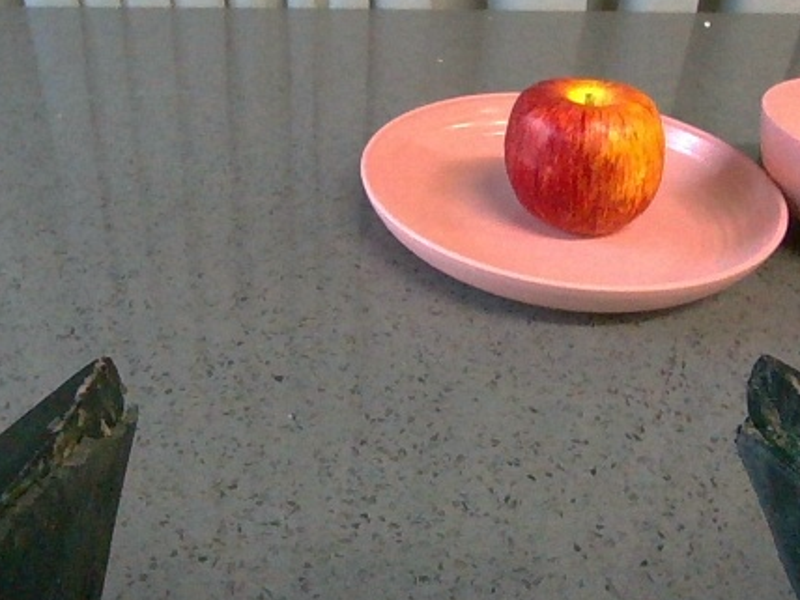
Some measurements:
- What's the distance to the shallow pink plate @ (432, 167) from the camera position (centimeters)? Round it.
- The depth is 40 cm.
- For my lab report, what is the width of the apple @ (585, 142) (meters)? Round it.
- My estimate is 0.07 m.
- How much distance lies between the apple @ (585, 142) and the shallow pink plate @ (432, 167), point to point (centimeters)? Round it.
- About 10 cm.
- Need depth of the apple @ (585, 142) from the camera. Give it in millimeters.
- 310 mm, roughly.
